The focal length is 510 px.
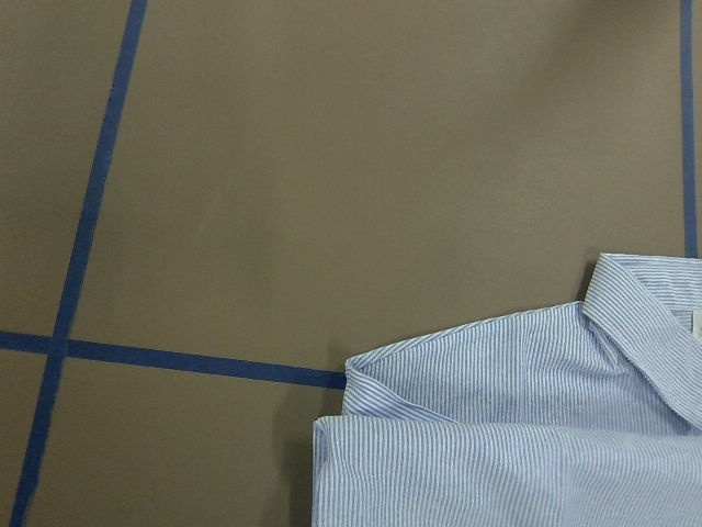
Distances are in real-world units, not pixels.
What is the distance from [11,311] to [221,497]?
0.514 ft

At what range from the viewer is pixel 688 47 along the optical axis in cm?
38.4

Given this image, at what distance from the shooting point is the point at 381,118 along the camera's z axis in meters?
0.339

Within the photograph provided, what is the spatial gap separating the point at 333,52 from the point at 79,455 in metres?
0.289

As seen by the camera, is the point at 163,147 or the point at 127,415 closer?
the point at 127,415

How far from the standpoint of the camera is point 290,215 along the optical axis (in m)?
0.318

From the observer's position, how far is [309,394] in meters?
0.300

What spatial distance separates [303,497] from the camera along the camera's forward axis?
0.289 meters

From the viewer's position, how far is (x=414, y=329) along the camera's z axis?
1.038 feet

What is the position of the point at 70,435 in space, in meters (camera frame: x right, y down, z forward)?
(-0.153, 0.092, 0.278)

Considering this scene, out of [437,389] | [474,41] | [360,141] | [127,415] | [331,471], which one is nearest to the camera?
[331,471]

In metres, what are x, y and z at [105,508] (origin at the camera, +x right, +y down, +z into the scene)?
(-0.132, 0.131, 0.274)

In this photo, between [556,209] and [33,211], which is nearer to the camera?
[33,211]

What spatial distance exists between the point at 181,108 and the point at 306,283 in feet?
0.446

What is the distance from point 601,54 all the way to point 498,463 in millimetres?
298

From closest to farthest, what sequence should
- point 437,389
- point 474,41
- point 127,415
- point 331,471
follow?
point 331,471
point 127,415
point 437,389
point 474,41

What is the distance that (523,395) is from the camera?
315 millimetres

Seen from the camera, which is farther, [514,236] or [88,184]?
[514,236]

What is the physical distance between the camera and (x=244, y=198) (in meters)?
0.316

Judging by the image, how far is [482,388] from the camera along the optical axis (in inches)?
12.32

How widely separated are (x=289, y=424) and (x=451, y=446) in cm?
9.3

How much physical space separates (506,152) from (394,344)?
0.152 meters

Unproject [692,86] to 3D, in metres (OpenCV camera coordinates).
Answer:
(0.254, -0.134, 0.378)
